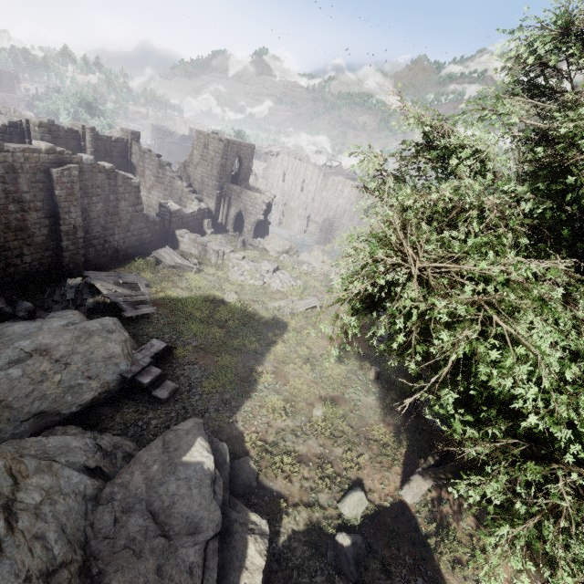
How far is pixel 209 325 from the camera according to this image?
55.0 feet

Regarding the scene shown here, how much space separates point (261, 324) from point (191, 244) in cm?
1225

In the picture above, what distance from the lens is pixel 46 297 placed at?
15.6m

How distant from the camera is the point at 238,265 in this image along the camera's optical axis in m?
24.9

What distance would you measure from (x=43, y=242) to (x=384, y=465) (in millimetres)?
20445

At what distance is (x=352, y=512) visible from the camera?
9.05 meters

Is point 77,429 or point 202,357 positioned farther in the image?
point 202,357

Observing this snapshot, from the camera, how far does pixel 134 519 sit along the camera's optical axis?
262 inches

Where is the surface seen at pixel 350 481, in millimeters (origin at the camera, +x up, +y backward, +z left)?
(-6510, -10039, -2023)

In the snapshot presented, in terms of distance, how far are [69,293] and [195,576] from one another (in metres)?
15.2

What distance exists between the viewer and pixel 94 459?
812 centimetres

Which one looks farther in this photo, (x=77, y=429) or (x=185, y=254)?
(x=185, y=254)

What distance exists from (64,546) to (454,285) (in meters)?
8.11

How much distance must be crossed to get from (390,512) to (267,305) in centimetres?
1328

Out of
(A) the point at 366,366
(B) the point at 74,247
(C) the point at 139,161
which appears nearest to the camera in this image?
(A) the point at 366,366

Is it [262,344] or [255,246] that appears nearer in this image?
[262,344]

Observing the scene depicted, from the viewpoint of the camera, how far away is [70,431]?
9.03 m

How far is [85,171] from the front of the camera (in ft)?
55.9

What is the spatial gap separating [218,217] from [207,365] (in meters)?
25.6

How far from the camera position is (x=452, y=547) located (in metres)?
8.84

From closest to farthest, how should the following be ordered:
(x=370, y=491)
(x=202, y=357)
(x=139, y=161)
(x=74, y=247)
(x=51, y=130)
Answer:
(x=370, y=491) < (x=202, y=357) < (x=74, y=247) < (x=51, y=130) < (x=139, y=161)

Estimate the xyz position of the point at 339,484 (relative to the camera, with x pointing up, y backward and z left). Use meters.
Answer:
(-6.48, -9.80, -1.61)

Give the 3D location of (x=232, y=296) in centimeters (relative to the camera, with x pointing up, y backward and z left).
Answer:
(-28, -1998, 409)
